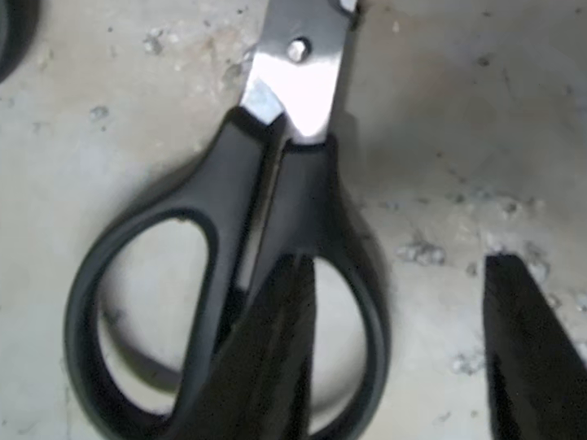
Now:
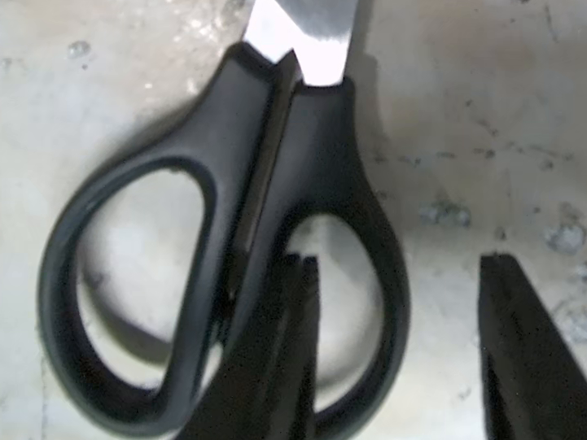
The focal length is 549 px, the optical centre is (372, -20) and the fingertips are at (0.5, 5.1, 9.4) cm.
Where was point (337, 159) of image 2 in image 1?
[324, 207]
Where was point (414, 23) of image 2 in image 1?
[389, 86]
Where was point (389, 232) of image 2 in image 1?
[372, 269]
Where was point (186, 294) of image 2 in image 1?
[194, 328]
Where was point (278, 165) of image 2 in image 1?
[271, 213]
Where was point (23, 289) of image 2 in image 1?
[50, 326]
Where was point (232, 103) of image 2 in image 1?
[231, 160]
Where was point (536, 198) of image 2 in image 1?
[502, 237]
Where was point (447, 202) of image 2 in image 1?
[423, 243]
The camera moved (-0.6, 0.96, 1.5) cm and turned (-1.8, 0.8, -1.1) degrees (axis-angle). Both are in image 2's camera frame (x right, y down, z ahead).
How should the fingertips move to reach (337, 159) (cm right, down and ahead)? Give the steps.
In image 1: (324, 207)
Lens distortion: small, but non-square pixels can throw off triangulation
Depth ≈ 9.6 cm
Right of the camera ≈ -0.6 cm
Down from the camera ≈ 2.9 cm
Offset = (right, down, depth) - fingertips = (-0.6, 2.9, 9.6) - (0.5, 5.1, 9.4) = (-1.1, -2.2, 0.2) cm
Would closing now pinch that exact spot? no
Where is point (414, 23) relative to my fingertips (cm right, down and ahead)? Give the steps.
In image 1: (389, 86)
Lens distortion: small, but non-square pixels can throw off triangulation
Depth ≈ 9.8 cm
Right of the camera = (x - centre x) · depth / focal length = (414 - 372) · 9.8 / 549 = 0.7 cm
Down from the camera = (y - centre y) · depth / focal length = (23 - (-20)) · 9.8 / 549 = 0.8 cm
Offset = (right, down, depth) - fingertips = (0.7, 0.8, 9.8) - (0.5, 5.1, 9.4) = (0.2, -4.3, 0.4) cm
Would closing now pinch that exact spot? no
